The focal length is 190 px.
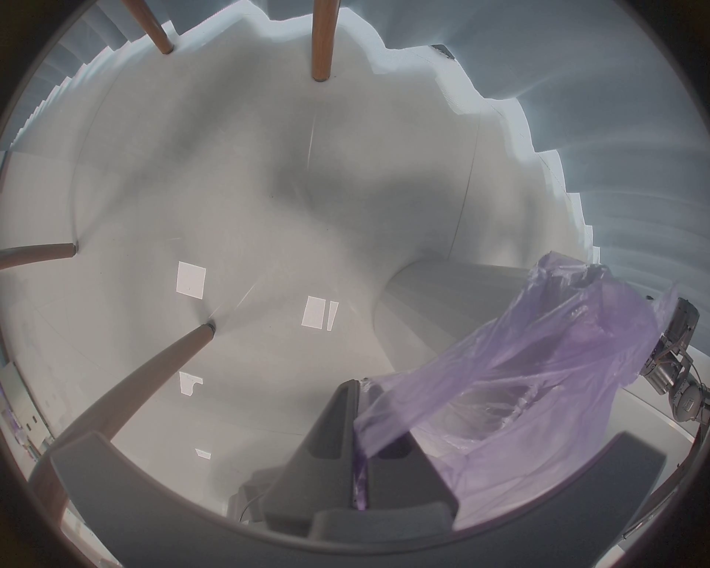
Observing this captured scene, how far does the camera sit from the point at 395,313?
0.732ft

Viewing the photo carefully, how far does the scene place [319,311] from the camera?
286 millimetres

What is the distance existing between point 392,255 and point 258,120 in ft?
0.960

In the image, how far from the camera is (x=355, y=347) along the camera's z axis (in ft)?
1.024

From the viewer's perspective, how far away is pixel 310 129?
228mm

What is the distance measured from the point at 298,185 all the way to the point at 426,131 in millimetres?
239

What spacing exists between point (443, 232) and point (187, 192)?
0.413m

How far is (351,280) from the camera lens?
287mm

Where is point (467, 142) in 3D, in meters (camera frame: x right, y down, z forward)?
(0.217, -0.273, 0.281)

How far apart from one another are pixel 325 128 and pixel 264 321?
0.302m

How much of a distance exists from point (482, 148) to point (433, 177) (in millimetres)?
157

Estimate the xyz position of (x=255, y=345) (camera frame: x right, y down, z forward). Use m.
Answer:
(-0.157, 0.095, 0.274)

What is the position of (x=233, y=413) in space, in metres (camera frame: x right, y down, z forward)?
(-0.235, 0.250, 0.288)

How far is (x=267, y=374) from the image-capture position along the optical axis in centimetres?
28.8

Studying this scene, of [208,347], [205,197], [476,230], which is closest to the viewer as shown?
[205,197]

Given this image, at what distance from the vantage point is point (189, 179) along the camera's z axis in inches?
8.03

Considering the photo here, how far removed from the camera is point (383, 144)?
0.834ft

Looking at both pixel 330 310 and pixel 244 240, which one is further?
pixel 330 310

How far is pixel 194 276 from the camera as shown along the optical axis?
234 millimetres

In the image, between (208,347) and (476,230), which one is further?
(476,230)

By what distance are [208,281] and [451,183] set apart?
1.397ft

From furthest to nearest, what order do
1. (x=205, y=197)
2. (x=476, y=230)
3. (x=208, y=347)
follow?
(x=476, y=230), (x=208, y=347), (x=205, y=197)
